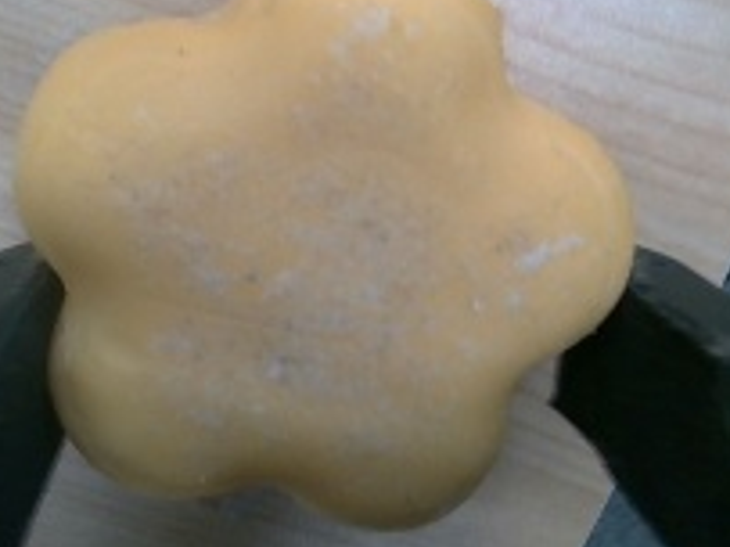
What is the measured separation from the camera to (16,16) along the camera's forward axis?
0.094 meters

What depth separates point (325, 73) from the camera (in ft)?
0.219

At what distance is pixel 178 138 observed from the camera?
0.218 ft

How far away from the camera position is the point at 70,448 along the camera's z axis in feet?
0.364

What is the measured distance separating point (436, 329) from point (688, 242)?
0.060m

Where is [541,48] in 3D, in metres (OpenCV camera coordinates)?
(0.023, -0.029, 0.105)

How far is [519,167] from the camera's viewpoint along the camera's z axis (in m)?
0.072

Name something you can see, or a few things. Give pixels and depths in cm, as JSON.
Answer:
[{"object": "orange flower-shaped soap", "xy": [325, 196], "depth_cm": 6.9}]

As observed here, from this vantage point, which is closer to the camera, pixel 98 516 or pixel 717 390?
pixel 717 390

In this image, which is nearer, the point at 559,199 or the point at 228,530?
the point at 559,199

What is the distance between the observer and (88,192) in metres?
0.066

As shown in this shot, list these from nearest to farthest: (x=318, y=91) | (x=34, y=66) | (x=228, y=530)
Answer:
1. (x=318, y=91)
2. (x=34, y=66)
3. (x=228, y=530)

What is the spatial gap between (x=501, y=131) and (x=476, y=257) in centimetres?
1.2

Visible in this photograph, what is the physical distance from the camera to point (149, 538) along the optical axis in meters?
0.117

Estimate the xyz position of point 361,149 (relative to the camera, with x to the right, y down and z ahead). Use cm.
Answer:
(0.0, -1.1, 6.9)

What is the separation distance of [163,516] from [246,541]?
1.3 cm

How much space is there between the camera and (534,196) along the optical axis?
0.238 ft
